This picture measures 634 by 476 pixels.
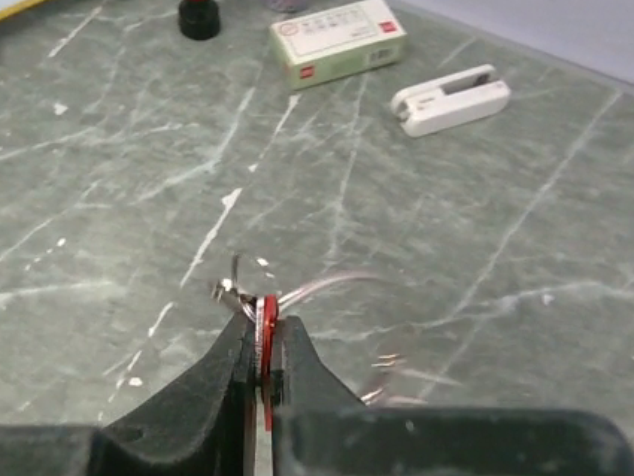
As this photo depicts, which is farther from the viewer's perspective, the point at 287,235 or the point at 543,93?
the point at 543,93

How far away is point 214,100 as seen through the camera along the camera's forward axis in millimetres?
527

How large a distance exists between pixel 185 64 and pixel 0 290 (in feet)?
0.85

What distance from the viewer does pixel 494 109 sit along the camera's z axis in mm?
539

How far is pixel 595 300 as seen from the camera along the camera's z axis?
18.31 inches

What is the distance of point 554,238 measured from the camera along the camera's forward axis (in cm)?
49.0

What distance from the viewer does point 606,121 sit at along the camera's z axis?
1.837ft

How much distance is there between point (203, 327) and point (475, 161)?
27.5 cm

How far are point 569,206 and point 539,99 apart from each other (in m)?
0.12

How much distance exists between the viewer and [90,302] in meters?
0.42

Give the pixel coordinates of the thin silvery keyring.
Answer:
(300,293)

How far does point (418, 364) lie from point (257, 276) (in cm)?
13.6

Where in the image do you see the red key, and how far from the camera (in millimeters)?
(269, 326), 131 millimeters

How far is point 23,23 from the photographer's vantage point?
55.2 cm

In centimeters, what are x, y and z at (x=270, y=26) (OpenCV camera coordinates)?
(-4.2, -19.1, 53.3)

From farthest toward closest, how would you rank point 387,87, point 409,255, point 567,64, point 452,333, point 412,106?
1. point 567,64
2. point 387,87
3. point 412,106
4. point 409,255
5. point 452,333

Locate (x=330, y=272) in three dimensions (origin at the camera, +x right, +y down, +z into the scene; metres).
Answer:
(0.010, 0.027, 0.454)

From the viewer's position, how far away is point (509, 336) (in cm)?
44.3

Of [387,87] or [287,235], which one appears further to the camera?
[387,87]
